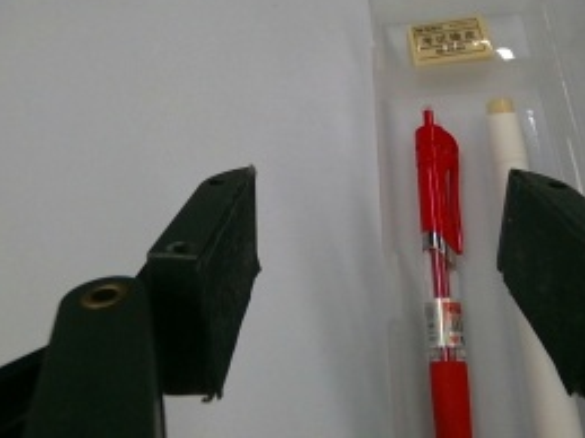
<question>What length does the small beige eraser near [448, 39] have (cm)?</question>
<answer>3.4</answer>
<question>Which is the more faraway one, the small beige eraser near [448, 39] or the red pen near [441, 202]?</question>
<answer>small beige eraser</answer>
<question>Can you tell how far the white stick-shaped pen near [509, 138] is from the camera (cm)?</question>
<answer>18.2</answer>
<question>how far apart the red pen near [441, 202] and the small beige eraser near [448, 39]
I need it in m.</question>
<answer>0.073</answer>
